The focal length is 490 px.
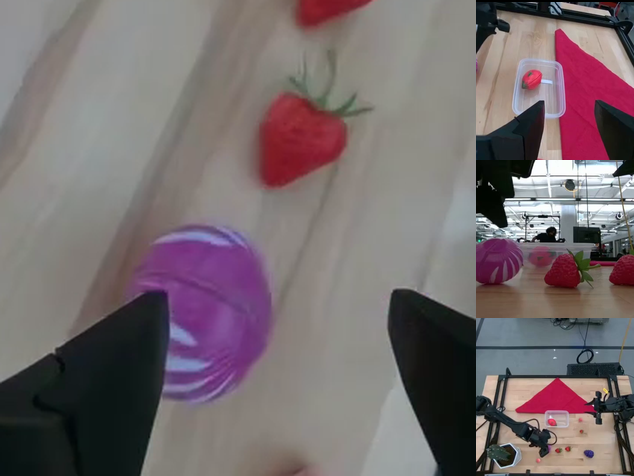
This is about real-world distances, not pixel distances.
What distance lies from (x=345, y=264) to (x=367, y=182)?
0.04m

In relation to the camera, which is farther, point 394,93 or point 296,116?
point 394,93

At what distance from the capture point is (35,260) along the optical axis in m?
0.16

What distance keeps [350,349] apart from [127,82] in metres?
0.14

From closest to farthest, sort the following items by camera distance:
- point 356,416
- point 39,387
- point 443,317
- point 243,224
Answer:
1. point 39,387
2. point 443,317
3. point 243,224
4. point 356,416

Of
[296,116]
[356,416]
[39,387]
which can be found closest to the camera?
[39,387]

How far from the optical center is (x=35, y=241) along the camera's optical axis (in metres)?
0.16

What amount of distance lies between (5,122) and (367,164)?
14.5 cm

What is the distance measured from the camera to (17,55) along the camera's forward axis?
0.512ft

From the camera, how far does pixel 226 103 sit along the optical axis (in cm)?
18.7

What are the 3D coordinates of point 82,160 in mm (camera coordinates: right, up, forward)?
(-52, 26, 165)

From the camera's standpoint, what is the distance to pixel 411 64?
0.742 ft

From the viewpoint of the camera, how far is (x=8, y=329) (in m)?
0.16

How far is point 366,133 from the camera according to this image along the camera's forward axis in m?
0.21

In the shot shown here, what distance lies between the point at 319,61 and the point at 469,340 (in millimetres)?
155

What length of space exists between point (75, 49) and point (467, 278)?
205 mm

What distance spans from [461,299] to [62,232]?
18.9 centimetres

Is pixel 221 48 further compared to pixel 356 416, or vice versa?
pixel 356 416

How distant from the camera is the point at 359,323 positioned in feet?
0.71

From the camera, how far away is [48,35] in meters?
0.16

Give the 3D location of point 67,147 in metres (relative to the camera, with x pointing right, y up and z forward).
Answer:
(-0.057, 0.030, 0.163)

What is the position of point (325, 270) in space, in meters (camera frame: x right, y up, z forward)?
(0.037, -0.014, 0.207)

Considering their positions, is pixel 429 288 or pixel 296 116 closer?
pixel 296 116
